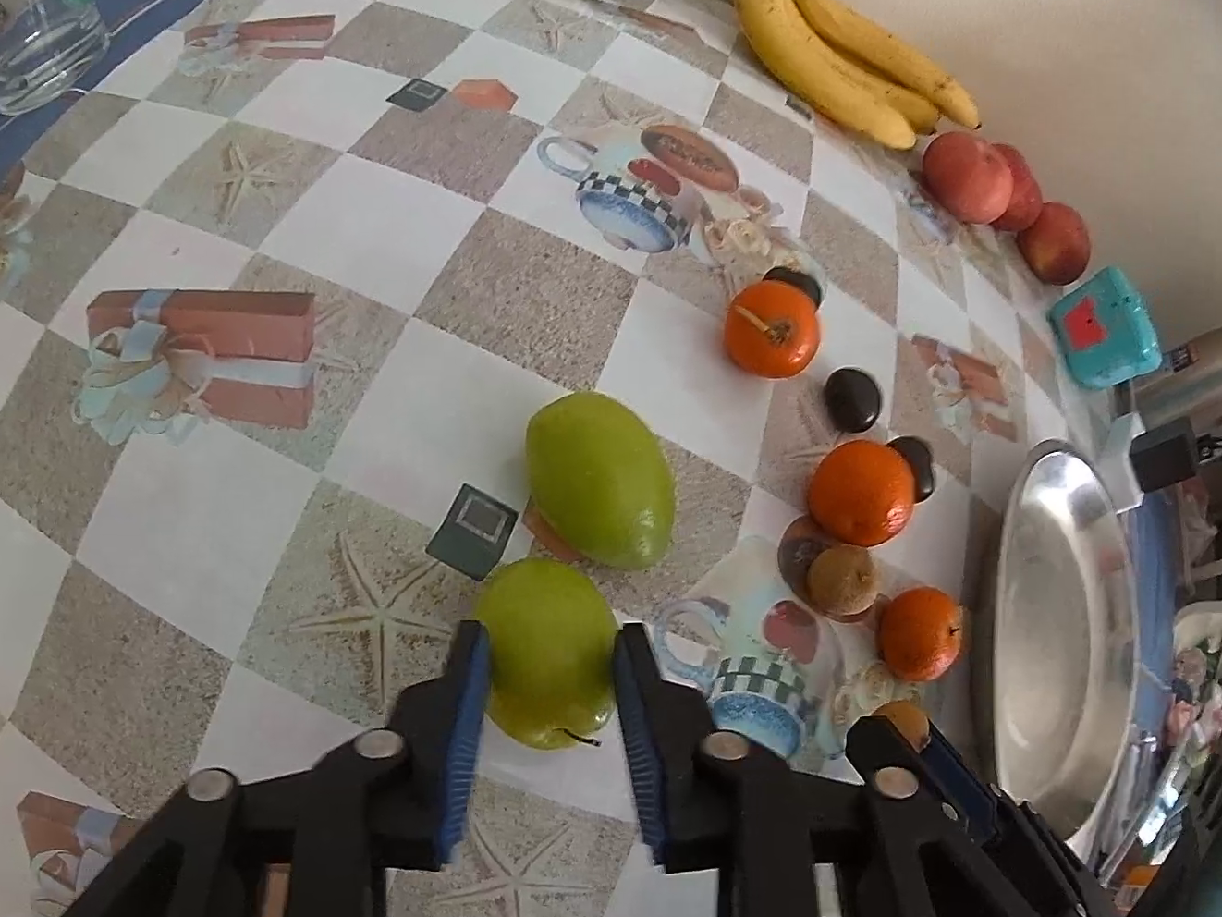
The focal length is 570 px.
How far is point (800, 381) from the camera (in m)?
0.218
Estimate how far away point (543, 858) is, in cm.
14.6
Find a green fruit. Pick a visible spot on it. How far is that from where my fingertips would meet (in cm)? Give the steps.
Where the fingertips would meet: pixel (543, 635), depth ≈ 13.1 cm
Green fruit: pixel (598, 468), depth ≈ 14.9 cm
Forward = object depth - fingertip depth = 14.9 - 13.1 = 1.8 cm
Right of the fingertips ≈ 1.4 cm
Down from the fingertips ≈ -4.0 cm
Total distance = sqrt(forward^2 + right^2 + down^2) = sqrt(1.8^2 + 1.4^2 + (-4.0)^2) = 4.6 cm
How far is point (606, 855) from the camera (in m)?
0.151
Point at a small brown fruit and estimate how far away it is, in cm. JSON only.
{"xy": [839, 577], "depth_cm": 17.6}
